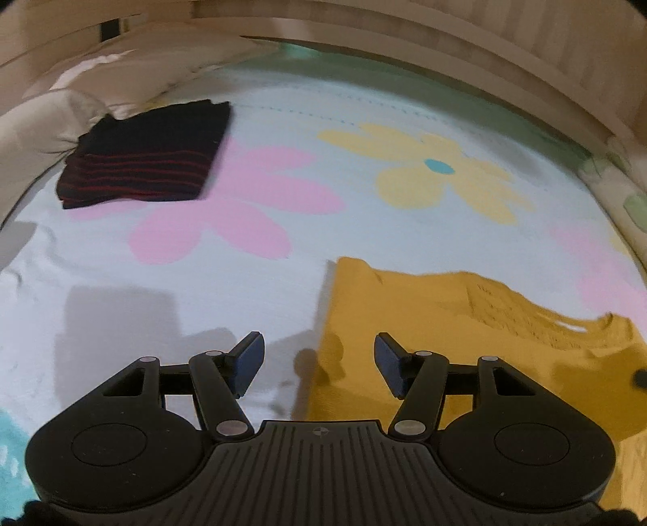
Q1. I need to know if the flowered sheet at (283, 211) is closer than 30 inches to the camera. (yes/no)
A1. Yes.

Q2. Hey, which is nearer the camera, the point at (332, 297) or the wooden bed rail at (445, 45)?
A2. point at (332, 297)

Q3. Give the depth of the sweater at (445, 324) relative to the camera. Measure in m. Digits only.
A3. 0.212

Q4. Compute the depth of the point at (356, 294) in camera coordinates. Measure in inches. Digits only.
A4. 8.6

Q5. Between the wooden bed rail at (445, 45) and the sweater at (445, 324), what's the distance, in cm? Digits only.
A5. 88.3

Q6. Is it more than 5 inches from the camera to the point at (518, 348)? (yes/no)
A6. Yes.

